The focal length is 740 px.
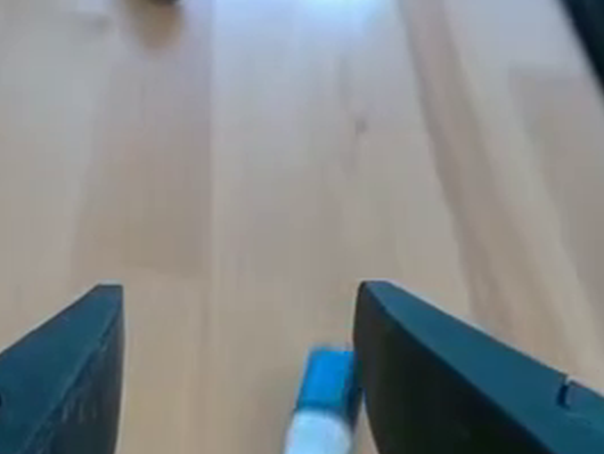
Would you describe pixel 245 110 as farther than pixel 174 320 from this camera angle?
Yes

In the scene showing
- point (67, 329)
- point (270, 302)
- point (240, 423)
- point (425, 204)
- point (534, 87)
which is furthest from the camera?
point (534, 87)

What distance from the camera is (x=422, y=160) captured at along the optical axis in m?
0.321

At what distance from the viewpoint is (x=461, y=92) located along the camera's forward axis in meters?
0.355

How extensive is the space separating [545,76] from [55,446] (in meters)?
0.356

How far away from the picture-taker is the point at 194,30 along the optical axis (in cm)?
33.3

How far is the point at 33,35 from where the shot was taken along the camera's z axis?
0.304 m

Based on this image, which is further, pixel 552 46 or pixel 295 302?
pixel 552 46

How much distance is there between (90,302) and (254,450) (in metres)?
0.142

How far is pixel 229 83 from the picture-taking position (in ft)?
1.044

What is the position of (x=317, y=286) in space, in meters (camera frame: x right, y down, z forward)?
(0.004, 0.021, 0.267)

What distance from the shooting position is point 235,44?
0.335 meters

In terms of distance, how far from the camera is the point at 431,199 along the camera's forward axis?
30.9 cm

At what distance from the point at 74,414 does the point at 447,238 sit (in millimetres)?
238

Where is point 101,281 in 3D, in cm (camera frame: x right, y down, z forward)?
(-6.8, 1.9, 24.2)

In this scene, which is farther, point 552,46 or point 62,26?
point 552,46

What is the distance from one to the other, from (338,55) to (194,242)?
0.133 metres

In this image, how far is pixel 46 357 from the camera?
0.249 ft

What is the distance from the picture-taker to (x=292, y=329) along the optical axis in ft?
0.832

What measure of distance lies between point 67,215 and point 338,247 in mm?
100

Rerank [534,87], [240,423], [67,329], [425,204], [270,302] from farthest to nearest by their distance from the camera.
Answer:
[534,87] > [425,204] > [270,302] > [240,423] > [67,329]

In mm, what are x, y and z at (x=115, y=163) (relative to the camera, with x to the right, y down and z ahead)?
(-72, -24, 274)

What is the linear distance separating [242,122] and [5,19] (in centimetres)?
11.6
